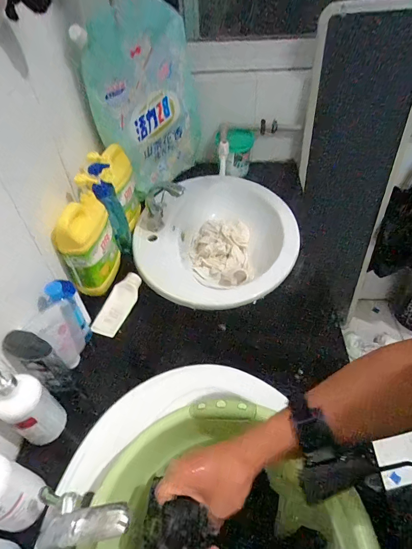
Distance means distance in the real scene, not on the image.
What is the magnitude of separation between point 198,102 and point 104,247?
2.673 ft

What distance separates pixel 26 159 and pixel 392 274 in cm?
145.8

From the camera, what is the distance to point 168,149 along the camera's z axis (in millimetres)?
1030

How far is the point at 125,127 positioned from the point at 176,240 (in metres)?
0.33

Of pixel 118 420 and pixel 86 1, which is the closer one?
pixel 118 420

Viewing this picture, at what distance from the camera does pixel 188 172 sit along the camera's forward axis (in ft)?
3.73

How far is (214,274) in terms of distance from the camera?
956mm

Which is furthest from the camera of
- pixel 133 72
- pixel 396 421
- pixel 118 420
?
pixel 133 72

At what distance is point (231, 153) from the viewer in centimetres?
105.7

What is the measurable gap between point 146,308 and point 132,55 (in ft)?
2.07

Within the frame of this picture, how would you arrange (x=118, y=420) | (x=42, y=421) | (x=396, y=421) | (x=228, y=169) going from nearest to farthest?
(x=396, y=421), (x=42, y=421), (x=118, y=420), (x=228, y=169)

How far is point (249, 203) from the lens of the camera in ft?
3.42

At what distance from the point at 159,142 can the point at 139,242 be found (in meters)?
0.33

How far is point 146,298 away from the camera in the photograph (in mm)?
771

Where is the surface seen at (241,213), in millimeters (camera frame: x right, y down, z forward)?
(117, -199, 1064)

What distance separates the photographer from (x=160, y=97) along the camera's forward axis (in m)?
0.92

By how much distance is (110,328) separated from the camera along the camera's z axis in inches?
28.46

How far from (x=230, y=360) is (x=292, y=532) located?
31.3cm

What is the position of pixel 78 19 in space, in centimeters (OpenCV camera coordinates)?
(-29.4, -58.7, 75.5)

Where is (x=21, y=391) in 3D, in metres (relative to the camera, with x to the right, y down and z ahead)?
(-0.276, 0.175, 0.490)

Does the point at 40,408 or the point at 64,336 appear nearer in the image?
the point at 40,408

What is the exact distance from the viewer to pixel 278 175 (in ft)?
3.98
